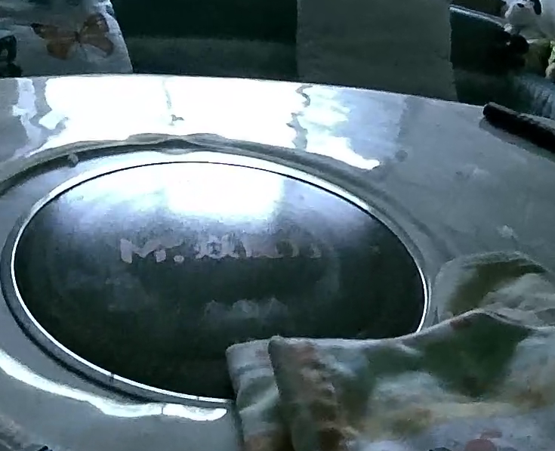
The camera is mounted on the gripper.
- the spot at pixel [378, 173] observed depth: 44 centimetres
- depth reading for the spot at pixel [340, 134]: 51 centimetres
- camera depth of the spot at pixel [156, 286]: 27 centimetres
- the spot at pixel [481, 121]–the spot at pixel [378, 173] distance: 30 centimetres
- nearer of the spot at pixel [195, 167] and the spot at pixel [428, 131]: the spot at pixel [195, 167]
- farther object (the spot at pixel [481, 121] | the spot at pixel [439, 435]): the spot at pixel [481, 121]
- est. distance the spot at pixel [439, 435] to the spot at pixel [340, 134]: 35 centimetres
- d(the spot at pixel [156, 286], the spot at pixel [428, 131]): 39 centimetres
